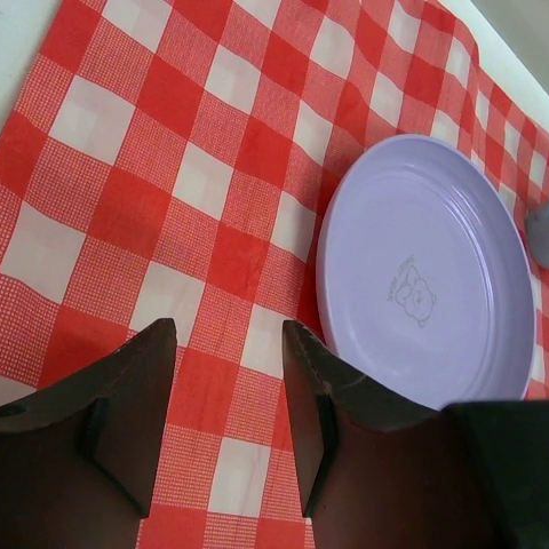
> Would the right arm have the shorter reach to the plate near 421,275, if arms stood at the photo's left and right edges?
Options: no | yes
yes
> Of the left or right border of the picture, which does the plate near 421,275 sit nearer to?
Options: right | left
right
